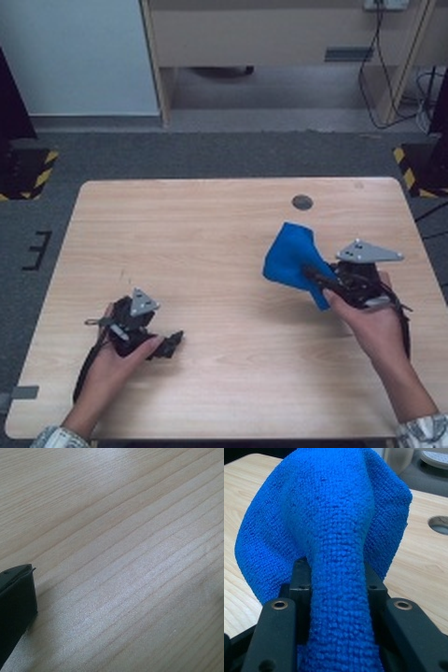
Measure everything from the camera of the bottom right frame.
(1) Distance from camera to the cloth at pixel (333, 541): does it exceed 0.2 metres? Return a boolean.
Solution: False
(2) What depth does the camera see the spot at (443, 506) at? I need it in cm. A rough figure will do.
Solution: 37 centimetres
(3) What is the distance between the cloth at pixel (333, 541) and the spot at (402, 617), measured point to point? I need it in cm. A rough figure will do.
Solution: 4 centimetres
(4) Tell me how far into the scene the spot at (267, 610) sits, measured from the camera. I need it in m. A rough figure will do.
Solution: 0.06 metres
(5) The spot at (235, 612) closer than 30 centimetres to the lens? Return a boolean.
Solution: True
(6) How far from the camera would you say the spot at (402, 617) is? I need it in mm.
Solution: 67 millimetres
